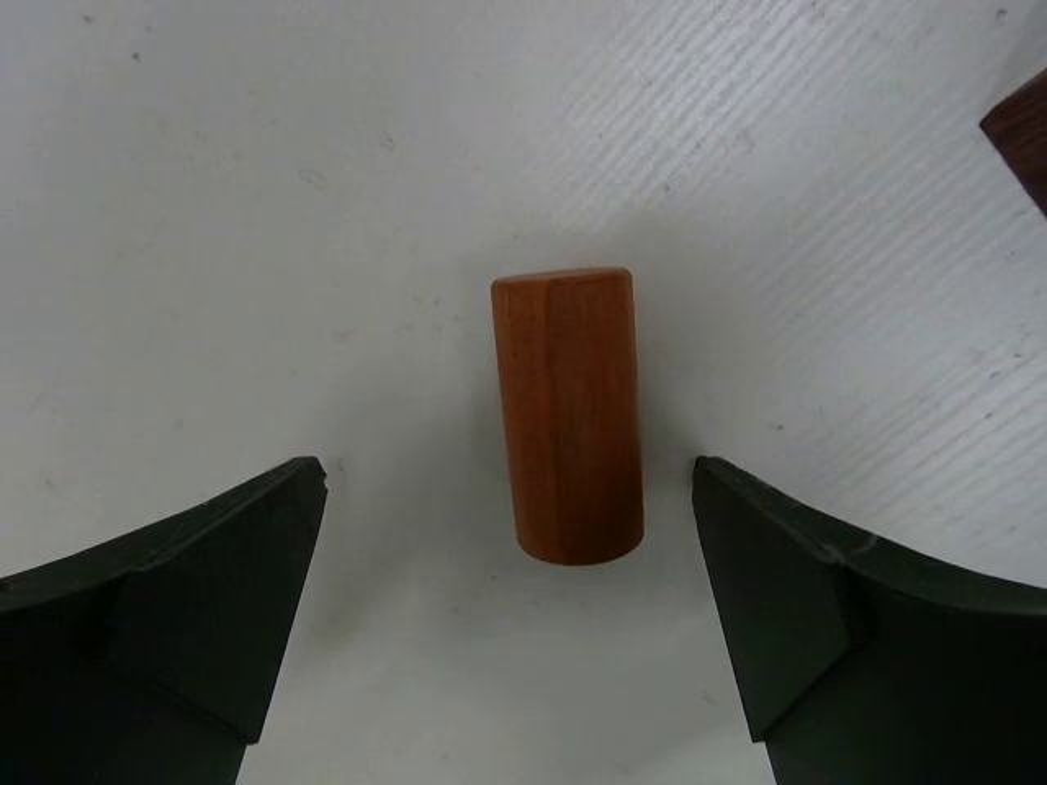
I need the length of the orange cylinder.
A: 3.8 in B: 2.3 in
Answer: B
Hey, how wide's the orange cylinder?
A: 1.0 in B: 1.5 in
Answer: A
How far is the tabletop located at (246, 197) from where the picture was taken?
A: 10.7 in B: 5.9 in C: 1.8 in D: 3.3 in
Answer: B
